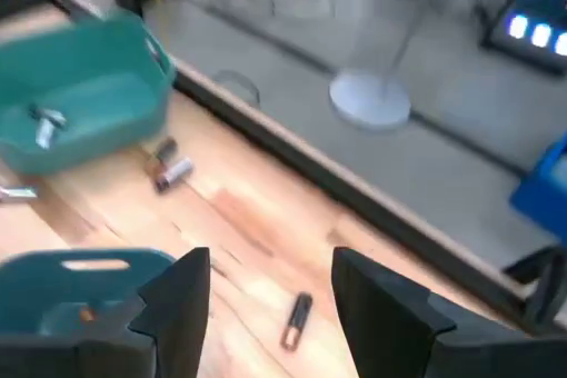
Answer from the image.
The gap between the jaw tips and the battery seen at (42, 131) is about 38.6 centimeters.
